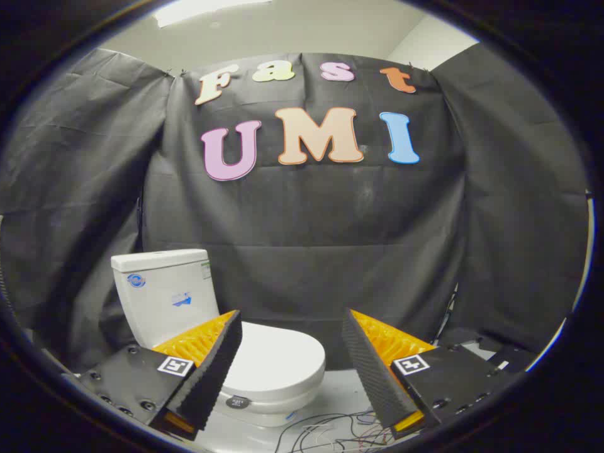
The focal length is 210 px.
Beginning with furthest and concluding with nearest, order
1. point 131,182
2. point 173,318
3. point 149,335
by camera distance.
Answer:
point 131,182, point 173,318, point 149,335

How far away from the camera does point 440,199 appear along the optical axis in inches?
29.24

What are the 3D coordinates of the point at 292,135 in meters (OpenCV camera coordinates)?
(-0.035, -0.424, 0.762)

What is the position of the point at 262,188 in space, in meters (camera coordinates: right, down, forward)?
(-0.157, -0.174, 0.793)

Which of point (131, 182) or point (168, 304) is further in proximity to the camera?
point (131, 182)

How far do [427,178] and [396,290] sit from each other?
55.4 cm

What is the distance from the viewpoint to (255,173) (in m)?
0.792

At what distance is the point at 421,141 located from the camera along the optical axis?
28.43 inches

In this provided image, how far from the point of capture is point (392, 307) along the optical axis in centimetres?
75.0

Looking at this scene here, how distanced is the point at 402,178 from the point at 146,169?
119.3cm

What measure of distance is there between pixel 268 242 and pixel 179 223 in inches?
17.02

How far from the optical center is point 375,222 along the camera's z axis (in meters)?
0.767

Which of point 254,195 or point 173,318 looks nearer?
point 173,318

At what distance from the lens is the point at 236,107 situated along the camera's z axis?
2.583 feet

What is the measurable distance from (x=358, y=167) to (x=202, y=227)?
707 mm

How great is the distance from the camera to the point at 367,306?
76.9cm

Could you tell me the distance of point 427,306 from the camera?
72.8 cm

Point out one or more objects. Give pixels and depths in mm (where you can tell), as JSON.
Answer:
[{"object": "black cloth wall", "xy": [306, 239], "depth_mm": 794}, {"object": "cistern", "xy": [165, 292], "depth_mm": 467}, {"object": "toilet lid", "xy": [277, 362]}]
